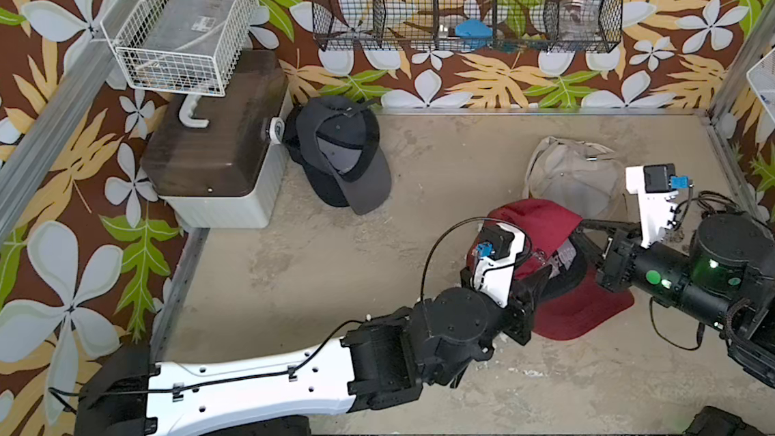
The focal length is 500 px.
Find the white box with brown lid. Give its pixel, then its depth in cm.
(211, 160), 93.5 cm
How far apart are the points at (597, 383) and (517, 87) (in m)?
0.678
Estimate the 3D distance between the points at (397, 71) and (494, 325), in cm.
75.5
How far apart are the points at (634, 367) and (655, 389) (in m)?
0.044
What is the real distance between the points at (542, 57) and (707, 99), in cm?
45.1
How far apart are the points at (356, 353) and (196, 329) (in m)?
0.541
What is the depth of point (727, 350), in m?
0.469
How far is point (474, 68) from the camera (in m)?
1.170
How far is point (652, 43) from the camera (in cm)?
111.8
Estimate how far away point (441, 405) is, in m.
0.821
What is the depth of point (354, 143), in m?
1.104
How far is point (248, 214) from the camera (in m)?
0.963
